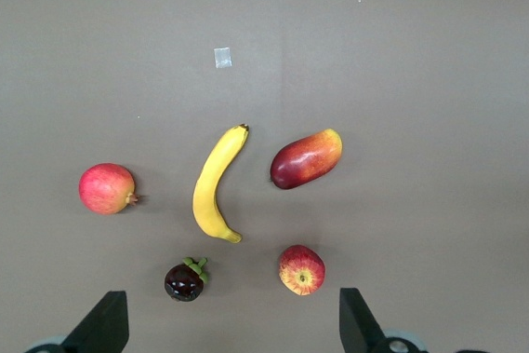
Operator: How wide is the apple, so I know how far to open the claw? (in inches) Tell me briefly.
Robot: The apple: about 3.0 in.
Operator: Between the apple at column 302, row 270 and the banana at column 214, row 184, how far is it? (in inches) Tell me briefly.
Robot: 7.3 in or so.
